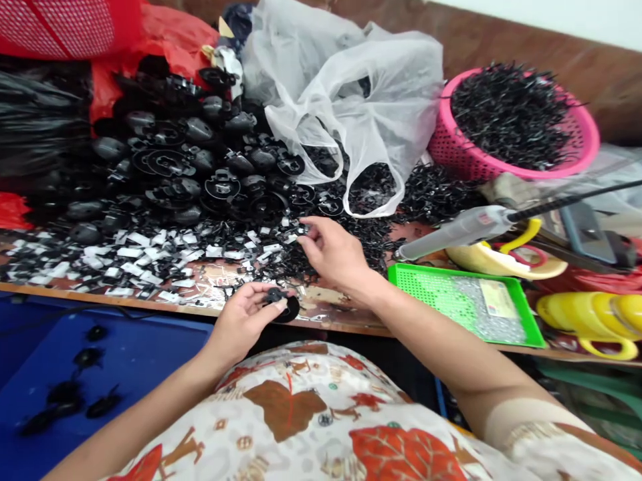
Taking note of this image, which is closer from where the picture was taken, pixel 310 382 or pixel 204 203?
pixel 310 382

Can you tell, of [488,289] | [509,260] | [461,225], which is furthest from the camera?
[488,289]

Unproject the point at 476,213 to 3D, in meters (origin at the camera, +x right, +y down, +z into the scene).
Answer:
(0.167, -0.039, 0.244)

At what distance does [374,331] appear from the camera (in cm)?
35.6

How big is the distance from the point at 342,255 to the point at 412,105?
18.41 inches

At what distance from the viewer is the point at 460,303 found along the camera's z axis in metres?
0.418

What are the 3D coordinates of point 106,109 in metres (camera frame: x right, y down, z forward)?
(-0.322, -0.262, 0.284)

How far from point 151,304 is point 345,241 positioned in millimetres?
310

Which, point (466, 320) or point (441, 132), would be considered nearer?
point (466, 320)

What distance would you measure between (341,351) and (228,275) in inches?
10.29

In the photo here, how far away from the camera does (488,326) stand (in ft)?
1.321

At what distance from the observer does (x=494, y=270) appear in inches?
15.62

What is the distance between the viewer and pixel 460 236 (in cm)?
26.8

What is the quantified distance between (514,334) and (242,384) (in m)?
0.463

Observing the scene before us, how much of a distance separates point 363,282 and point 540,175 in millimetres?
484

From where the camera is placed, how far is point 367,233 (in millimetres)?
439

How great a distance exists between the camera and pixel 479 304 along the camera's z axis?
0.422 m

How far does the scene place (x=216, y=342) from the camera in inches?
8.89

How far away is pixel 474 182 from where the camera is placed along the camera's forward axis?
48.1 cm

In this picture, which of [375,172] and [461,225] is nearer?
[461,225]

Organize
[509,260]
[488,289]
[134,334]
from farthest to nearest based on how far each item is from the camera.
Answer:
[134,334]
[488,289]
[509,260]

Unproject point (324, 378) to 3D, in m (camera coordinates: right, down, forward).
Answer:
(0.003, 0.212, 0.248)

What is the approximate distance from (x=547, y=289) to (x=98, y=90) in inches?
36.21
